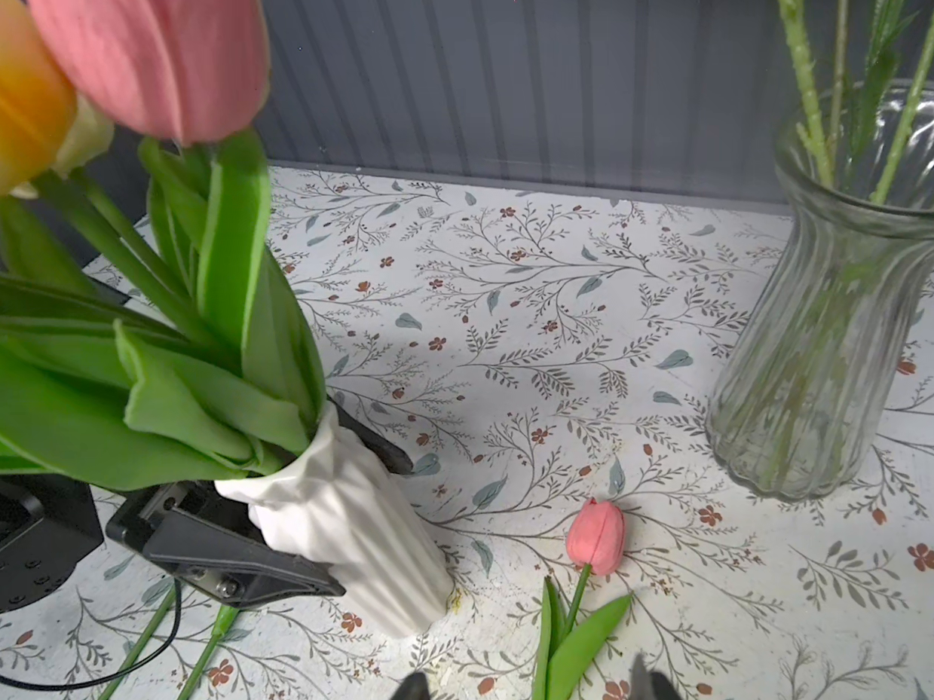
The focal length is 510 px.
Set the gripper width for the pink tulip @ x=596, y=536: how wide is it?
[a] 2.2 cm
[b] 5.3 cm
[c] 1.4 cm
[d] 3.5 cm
[d]
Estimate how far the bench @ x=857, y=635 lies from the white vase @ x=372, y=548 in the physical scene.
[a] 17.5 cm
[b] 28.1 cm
[b]
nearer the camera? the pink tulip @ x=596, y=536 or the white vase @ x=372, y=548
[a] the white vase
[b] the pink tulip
[a]
